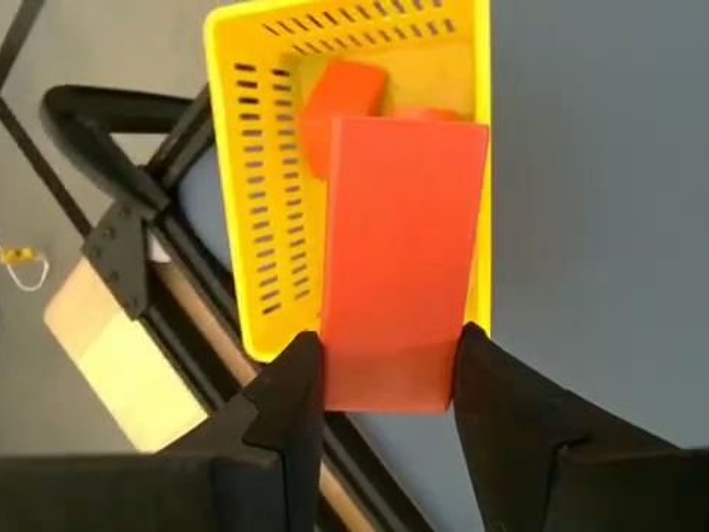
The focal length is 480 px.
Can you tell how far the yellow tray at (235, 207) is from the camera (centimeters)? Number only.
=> 21.5
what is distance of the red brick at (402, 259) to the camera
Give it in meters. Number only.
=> 0.098
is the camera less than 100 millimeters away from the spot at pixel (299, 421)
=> yes
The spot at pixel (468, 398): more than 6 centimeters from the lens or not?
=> yes
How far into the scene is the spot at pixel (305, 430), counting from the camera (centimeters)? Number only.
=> 6.9
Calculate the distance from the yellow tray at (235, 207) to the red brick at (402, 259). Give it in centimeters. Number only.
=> 13.5
